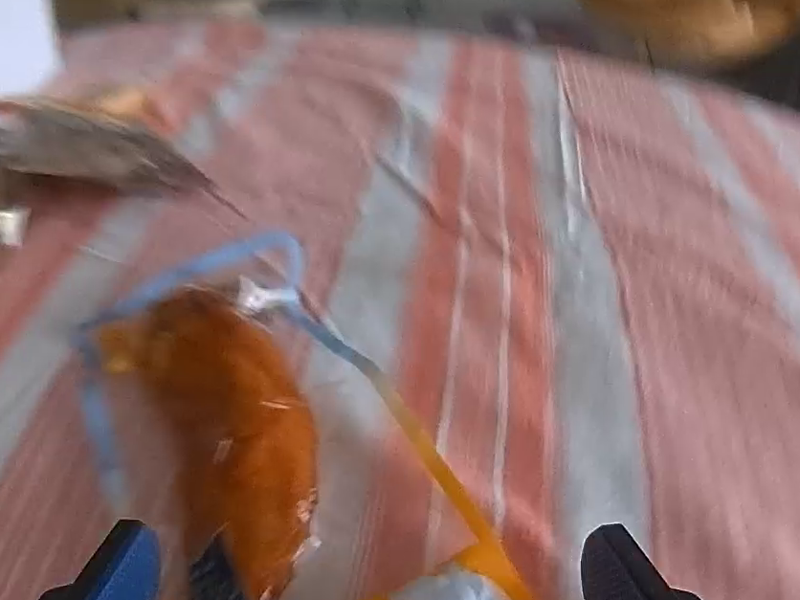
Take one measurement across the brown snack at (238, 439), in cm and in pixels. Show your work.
Real size ≈ 4.1 cm
Opposite edges: (179, 465), (309, 410)
Apparent size = √((309 − 179)² + (465 − 410)²) = 141 px
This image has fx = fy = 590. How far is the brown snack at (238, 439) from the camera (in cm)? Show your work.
Depth = focal length × real size ÷ apparent size = 590 × 4.1 ÷ 141 = 17.2 cm
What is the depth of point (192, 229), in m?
0.241
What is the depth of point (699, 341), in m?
0.202
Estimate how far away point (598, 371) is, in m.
0.191
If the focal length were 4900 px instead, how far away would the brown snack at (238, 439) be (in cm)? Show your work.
Depth = focal length × real size ÷ apparent size = 4900 × 4.1 ÷ 141 = 142.5 cm
